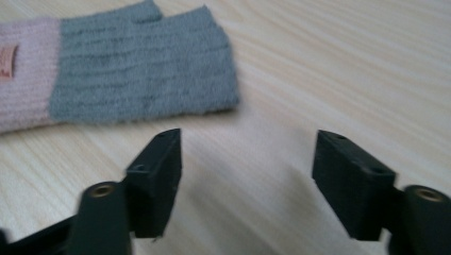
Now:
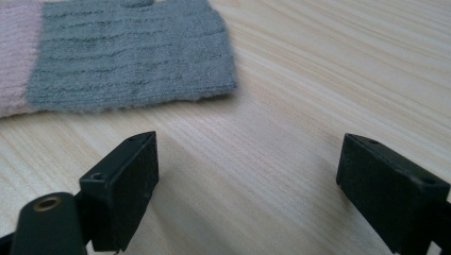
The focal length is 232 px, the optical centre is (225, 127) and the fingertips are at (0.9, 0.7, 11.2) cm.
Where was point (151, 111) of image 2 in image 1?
[161, 123]
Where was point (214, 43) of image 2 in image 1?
[218, 58]
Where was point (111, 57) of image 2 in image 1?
[123, 73]
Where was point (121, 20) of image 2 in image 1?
[132, 37]
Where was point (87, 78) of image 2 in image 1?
[103, 92]
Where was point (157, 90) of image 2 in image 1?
[167, 105]
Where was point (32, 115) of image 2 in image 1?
[53, 126]
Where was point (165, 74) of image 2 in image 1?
[173, 89]
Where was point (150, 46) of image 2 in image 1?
[159, 62]
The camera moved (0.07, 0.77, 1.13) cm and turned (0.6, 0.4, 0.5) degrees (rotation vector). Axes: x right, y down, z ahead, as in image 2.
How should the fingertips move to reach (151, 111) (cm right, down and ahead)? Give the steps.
Match in image 1: (161, 123)
Lens distortion: small
Corrected for the turn = (161, 123) rotated by (-0.6, -0.4, -0.5) degrees = (159, 126)
Shift in y = 126 - 111 = 15 px
Pixels from centre = 126 - 127 = -1 px
Depth = (focal length · move down - pixels from centre · move ahead) / shift = (232 · 0.77 - (-1) · 1.13) / 15 = (178.64 - (-1.13)) / 15 = 179.77 / 15 = 12.0 cm
Right of the camera = (x - centre x) · depth / focal length = (151 - 225) · 12.0 / 232 = -3.8 cm
Down from the camera = (y - centre y) · depth / focal length = (111 - 127) · 12.0 / 232 = -0.8 cm
Offset = (right, down, depth) - fingertips = (-3.8, -0.8, 12.0) - (0.9, 0.7, 11.2) = (-4.7, -1.5, 0.8) cm
Between the fingers? maybe
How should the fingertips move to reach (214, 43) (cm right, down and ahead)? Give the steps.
Match in image 1: (218, 58)
Lens distortion: small
Corrected for the turn = (218, 58) rotated by (-0.6, -0.4, -0.5) degrees = (216, 61)
Shift in y = 61 - 43 = 18 px
Pixels from centre = 61 - 127 = -66 px
Depth = (focal length · move down - pixels from centre · move ahead) / shift = (232 · 0.77 - (-66) · 1.13) / 18 = (178.64 - (-74.58)) / 18 = 253.22 / 18 = 14.1 cm
Right of the camera = (x - centre x) · depth / focal length = (214 - 225) · 14.1 / 232 = -0.7 cm
Down from the camera = (y - centre y) · depth / focal length = (43 - 127) · 14.1 / 232 = -5.1 cm
Offset = (right, down, depth) - fingertips = (-0.7, -5.1, 14.1) - (0.9, 0.7, 11.2) = (-1.6, -5.8, 2.9) cm
Between the fingers? no
